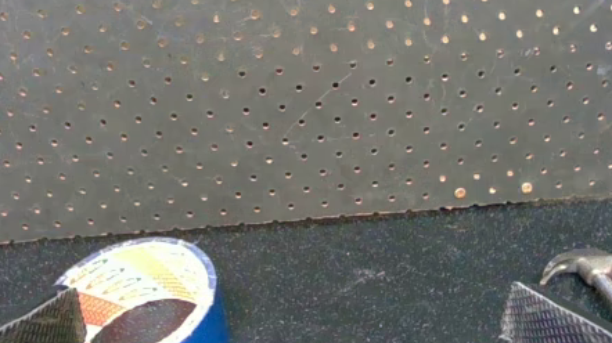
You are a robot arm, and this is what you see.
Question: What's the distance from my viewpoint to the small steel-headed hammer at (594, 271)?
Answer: Approximately 28.2 cm.

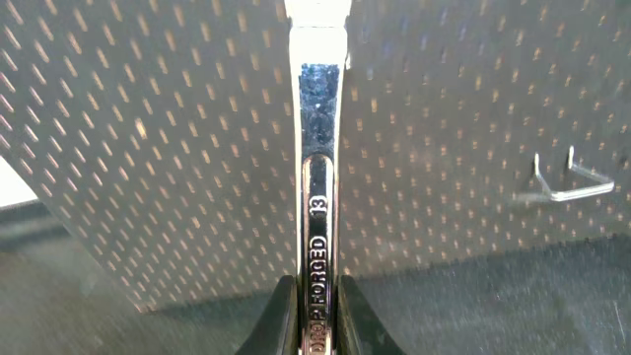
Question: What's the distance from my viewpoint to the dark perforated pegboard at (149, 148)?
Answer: Approximately 26.3 cm.

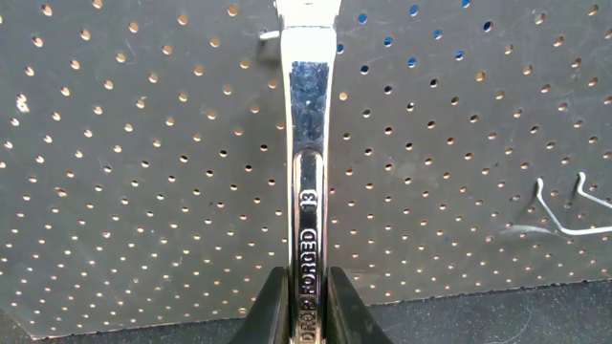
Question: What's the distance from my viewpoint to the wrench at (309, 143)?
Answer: Approximately 7.6 cm.

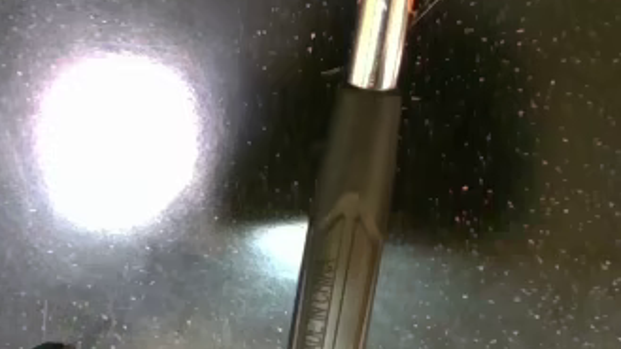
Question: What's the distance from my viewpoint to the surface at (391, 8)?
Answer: Approximately 11.1 cm.

